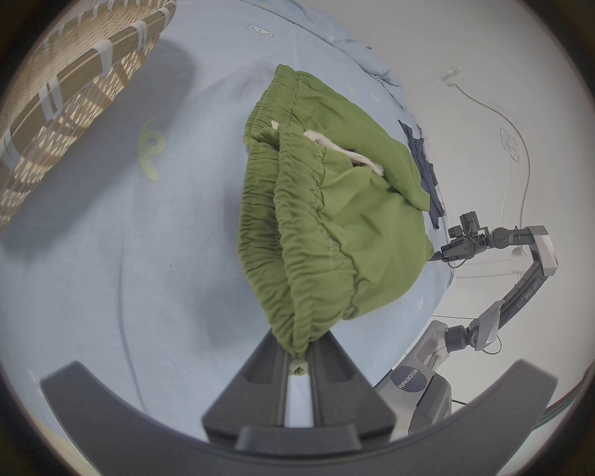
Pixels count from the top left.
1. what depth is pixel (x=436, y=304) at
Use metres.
That's 0.441 metres.
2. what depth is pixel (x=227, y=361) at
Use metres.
The depth is 0.092 metres.
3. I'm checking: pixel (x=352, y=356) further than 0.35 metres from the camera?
no
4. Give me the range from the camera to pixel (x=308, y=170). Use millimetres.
Looks like 88 millimetres.
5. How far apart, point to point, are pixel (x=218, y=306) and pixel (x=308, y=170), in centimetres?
My estimate is 10.6 centimetres.
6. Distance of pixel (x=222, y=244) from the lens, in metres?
Approximately 0.107 metres.
